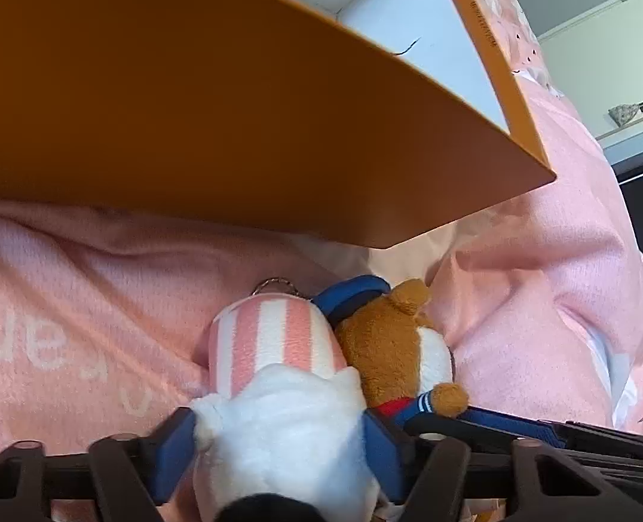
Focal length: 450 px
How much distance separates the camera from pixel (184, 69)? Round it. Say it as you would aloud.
nine centimetres
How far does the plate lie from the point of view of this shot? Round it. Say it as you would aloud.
can't see any plate
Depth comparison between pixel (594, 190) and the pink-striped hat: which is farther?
pixel (594, 190)
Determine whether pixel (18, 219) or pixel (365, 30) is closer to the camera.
pixel (18, 219)
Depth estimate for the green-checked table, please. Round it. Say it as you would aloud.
green-checked table not visible
